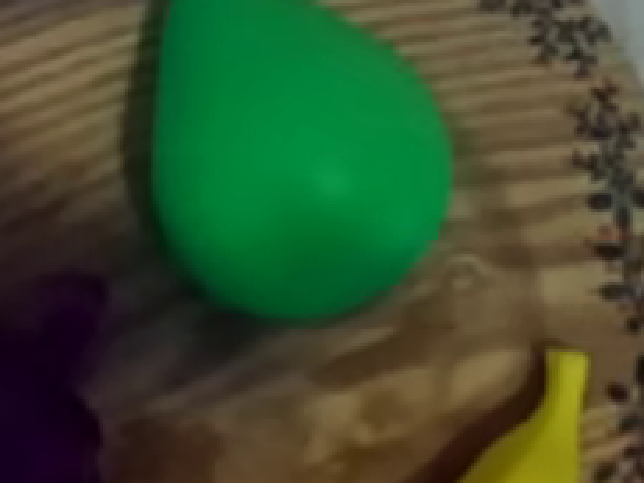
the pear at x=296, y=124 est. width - 7.5 cm
